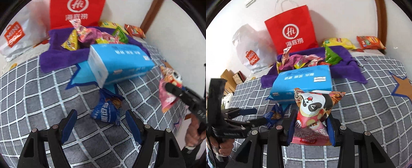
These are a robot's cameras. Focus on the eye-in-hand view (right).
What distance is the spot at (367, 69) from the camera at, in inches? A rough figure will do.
about 10 in
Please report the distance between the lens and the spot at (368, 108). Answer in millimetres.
about 155 mm
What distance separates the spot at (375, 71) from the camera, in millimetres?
about 231 mm
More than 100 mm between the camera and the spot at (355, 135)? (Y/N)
N
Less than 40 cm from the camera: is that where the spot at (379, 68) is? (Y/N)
Y
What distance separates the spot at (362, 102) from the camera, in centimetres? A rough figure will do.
about 17 cm
